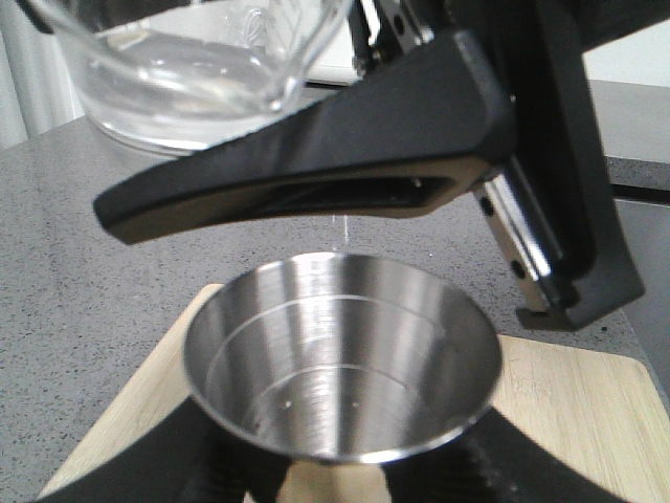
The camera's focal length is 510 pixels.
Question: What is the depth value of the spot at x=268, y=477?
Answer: 79 millimeters

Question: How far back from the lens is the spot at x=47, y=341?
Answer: 321 millimeters

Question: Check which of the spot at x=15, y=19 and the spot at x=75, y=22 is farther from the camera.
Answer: the spot at x=15, y=19

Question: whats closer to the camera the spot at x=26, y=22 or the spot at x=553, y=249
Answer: the spot at x=553, y=249

